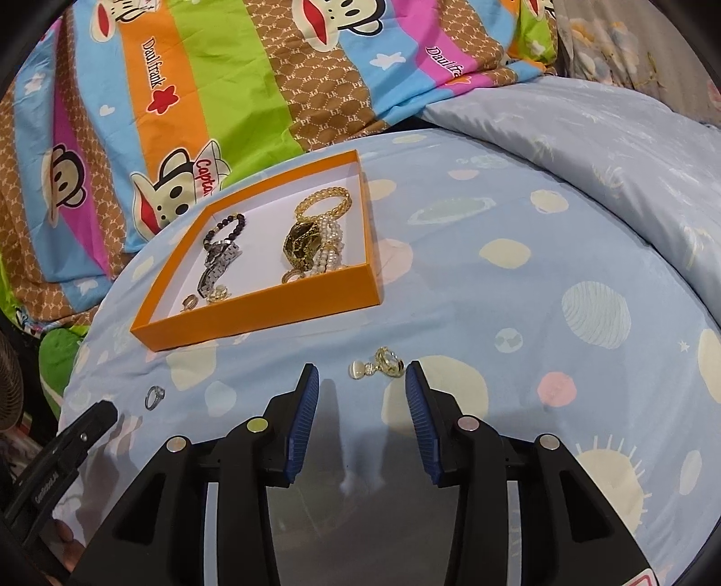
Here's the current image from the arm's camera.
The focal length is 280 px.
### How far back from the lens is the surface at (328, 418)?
around 12.4 centimeters

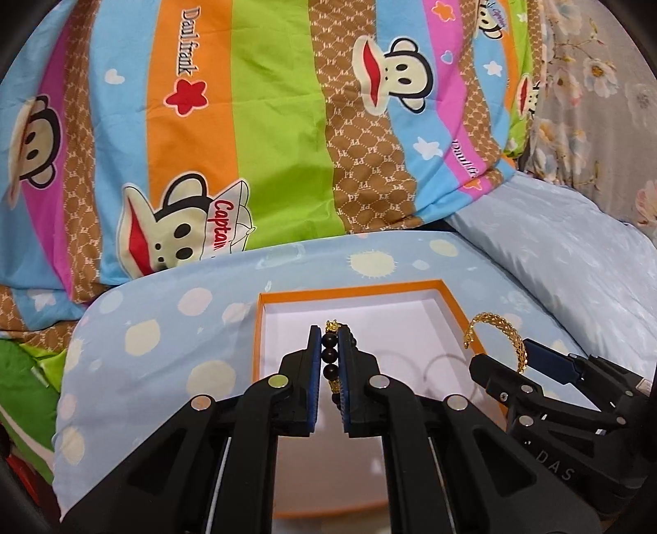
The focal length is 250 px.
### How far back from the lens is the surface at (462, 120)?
around 48.3 centimeters

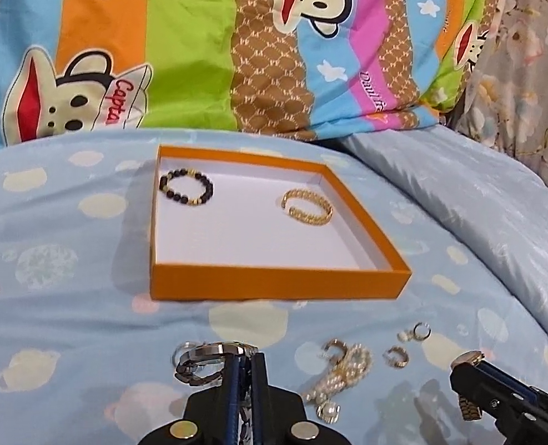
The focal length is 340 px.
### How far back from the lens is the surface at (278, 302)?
around 24.3 centimeters

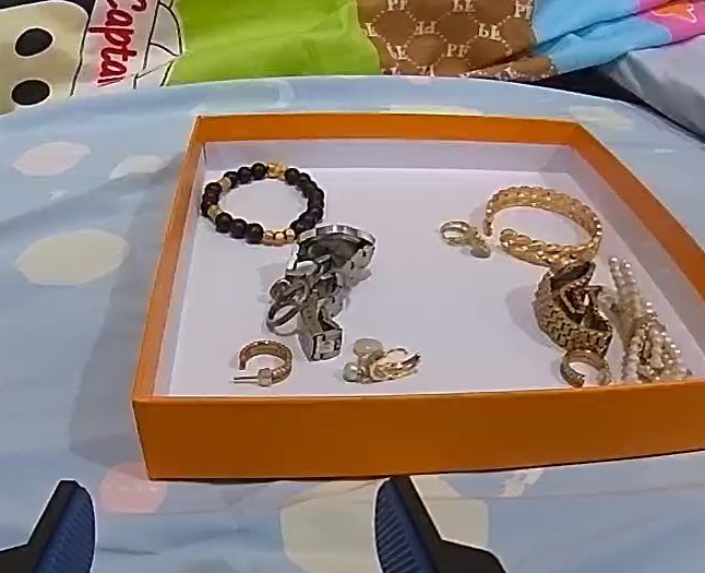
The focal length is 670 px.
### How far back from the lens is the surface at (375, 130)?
around 34.3 centimeters

